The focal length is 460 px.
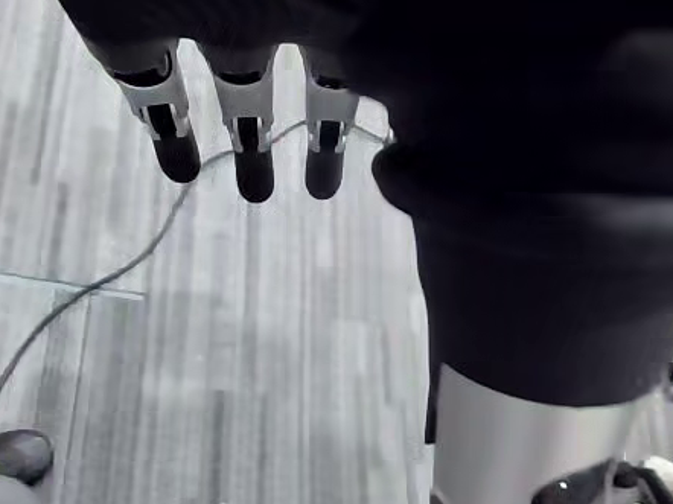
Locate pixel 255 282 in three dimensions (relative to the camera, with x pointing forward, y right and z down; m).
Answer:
(0.740, -0.131, 0.049)

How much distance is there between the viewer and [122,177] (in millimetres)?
666

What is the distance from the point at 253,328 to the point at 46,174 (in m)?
0.35

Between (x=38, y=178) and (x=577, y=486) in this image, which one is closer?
(x=577, y=486)

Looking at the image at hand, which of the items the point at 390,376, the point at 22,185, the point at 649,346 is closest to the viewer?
the point at 649,346

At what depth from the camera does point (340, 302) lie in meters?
0.82

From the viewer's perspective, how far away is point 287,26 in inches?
2.78

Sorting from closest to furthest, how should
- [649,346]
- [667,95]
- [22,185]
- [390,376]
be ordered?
[667,95]
[649,346]
[22,185]
[390,376]

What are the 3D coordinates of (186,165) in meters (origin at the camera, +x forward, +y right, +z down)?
(0.184, -0.059, -0.034)

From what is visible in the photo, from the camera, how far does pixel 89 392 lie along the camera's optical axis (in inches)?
23.12

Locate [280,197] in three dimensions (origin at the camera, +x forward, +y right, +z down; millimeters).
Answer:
(801, -96, -95)

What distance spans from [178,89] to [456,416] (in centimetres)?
12.2

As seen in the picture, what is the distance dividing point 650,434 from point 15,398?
149.8 centimetres

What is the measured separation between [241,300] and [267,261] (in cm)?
8.1

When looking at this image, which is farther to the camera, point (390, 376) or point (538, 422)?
point (390, 376)

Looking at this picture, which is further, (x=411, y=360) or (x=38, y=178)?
(x=411, y=360)

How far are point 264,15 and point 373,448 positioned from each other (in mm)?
819

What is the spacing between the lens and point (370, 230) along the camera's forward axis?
89.9 centimetres

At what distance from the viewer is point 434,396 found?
0.08 m

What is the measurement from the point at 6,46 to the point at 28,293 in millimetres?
336

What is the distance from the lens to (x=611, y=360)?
64mm

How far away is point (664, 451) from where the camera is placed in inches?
50.73

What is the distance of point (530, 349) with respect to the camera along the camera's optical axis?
0.209ft
